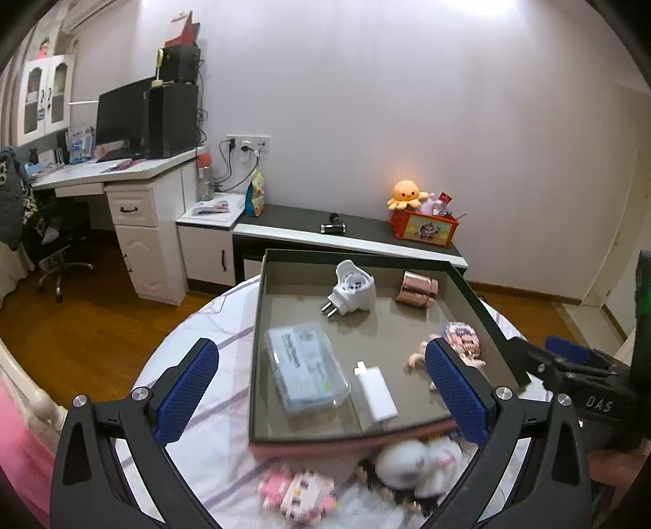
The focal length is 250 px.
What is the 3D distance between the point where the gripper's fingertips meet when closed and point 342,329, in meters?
0.165

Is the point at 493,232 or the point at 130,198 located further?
the point at 493,232

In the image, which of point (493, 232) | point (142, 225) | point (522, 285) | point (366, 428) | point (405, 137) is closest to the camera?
point (366, 428)

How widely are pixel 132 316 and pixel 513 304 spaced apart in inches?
101.97

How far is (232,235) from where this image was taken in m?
1.084

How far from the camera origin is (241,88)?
101.2cm

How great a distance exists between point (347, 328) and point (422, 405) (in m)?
0.126

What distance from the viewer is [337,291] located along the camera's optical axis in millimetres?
295

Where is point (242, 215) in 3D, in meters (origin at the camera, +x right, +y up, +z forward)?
(-0.383, 0.258, 1.194)

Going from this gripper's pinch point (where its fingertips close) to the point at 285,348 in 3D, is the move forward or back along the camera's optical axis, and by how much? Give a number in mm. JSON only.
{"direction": "forward", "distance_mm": 90}

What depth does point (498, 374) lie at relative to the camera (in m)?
0.221

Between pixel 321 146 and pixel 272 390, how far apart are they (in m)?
1.229

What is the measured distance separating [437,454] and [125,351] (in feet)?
4.095

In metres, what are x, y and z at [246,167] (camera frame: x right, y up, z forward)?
(-0.391, 0.539, 1.245)

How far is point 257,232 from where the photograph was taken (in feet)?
3.555

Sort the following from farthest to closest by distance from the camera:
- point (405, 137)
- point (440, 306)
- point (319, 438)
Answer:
point (405, 137)
point (440, 306)
point (319, 438)

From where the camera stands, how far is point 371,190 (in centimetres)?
130.8

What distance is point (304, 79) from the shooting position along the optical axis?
0.993 m

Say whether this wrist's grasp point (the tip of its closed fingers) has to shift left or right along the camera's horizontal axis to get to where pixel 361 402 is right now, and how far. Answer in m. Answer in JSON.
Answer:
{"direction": "right", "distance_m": 0.036}

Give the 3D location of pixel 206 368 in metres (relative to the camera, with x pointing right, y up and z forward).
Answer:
(-0.048, -0.043, 0.093)

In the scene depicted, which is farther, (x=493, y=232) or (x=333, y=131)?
(x=493, y=232)

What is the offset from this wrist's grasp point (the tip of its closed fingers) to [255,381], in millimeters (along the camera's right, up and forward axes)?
(-50, -54, 48)

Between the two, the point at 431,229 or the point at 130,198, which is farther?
the point at 431,229

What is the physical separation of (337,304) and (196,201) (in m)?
1.203

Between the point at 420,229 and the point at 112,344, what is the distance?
164.7 cm

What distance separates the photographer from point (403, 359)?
0.851ft

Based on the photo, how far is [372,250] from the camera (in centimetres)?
108.2
